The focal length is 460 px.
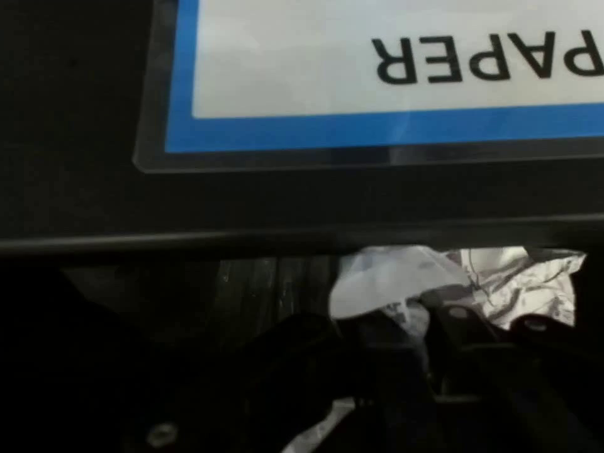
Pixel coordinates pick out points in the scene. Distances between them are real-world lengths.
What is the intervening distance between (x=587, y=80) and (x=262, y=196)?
0.328 feet

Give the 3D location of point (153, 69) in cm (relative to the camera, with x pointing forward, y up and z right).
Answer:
(13.5, 4.6, -4.3)

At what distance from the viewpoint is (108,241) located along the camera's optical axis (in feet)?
0.382

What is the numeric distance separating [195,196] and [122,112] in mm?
34

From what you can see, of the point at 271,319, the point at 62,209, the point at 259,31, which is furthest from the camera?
the point at 271,319

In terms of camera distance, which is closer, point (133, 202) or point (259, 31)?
point (133, 202)

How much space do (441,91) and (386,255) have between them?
0.050 meters

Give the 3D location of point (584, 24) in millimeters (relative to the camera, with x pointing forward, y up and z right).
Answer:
(141, 62, 87)

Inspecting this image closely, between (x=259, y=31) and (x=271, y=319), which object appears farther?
(x=271, y=319)

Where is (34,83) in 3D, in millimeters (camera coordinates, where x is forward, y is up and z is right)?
(133, 41, -76)

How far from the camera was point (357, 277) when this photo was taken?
12.6 cm

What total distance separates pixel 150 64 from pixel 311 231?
7.0 cm

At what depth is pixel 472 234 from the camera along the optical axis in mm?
120

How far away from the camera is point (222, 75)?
0.134m

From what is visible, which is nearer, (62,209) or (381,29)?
(62,209)

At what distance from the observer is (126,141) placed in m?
0.126

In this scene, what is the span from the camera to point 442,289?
13.6 cm

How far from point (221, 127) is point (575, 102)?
100mm

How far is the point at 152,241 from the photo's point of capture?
11.7 centimetres

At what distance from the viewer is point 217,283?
0.379 m

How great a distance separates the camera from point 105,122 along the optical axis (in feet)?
0.420

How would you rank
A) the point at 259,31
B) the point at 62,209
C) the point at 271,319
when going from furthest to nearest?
the point at 271,319
the point at 259,31
the point at 62,209

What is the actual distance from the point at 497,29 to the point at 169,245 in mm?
116
